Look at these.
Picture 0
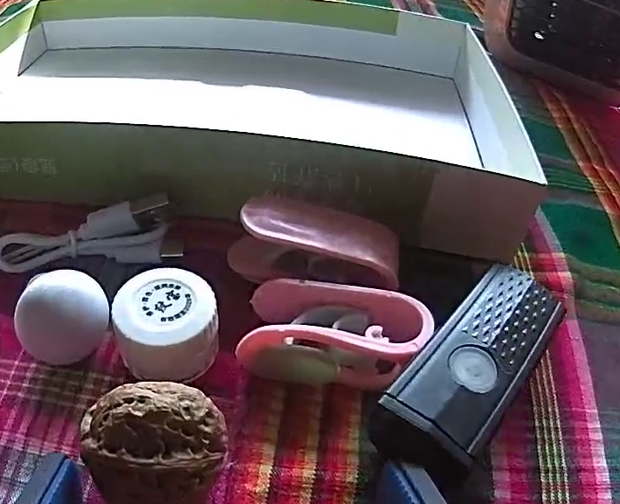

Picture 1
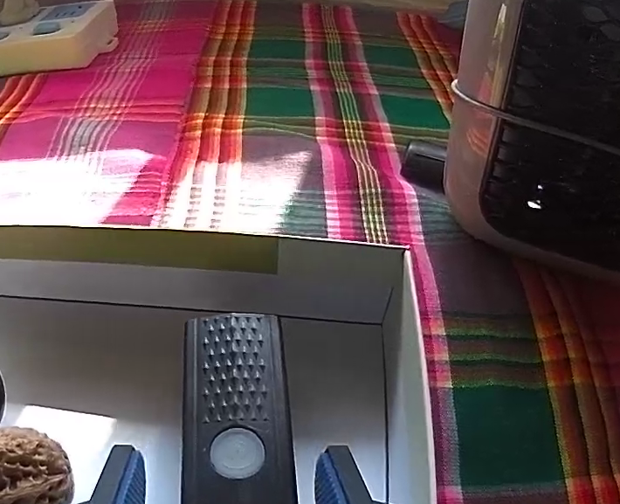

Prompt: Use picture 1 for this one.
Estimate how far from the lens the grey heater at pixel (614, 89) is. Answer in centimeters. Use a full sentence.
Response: The camera's distance to the grey heater at pixel (614, 89) comes out to 14.7 cm.

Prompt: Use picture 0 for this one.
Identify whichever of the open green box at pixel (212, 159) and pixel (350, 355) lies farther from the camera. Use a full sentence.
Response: Of the open green box at pixel (212, 159) and pixel (350, 355), the one with the larger depth is the open green box at pixel (212, 159).

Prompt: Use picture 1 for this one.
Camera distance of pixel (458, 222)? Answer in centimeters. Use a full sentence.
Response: Measured from the camera, pixel (458, 222) is 21.1 cm away.

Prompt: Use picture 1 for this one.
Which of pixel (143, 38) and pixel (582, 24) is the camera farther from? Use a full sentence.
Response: Ranking pixel (143, 38) and pixel (582, 24) by depth, the farther comes out as pixel (143, 38).

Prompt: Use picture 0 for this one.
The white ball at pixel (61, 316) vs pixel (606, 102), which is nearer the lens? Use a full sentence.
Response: Between pixel (606, 102) and the white ball at pixel (61, 316), the nearer to the camera turns out to be the white ball at pixel (61, 316).

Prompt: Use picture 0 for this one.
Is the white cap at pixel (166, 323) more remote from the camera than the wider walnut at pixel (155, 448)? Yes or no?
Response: Yes.

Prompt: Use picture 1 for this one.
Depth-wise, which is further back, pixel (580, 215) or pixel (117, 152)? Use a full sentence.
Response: Ranking pixel (580, 215) and pixel (117, 152) by depth, the farther comes out as pixel (117, 152).

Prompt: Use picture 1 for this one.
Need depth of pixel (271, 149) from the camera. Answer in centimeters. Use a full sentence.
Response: Relative to the camera, pixel (271, 149) sits at a depth of 24.5 cm.

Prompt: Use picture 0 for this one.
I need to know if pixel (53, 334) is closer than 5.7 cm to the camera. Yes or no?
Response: No.

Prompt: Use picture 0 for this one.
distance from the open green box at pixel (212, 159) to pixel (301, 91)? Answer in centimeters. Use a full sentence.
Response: The distance of the open green box at pixel (212, 159) from pixel (301, 91) is about 10.6 cm.

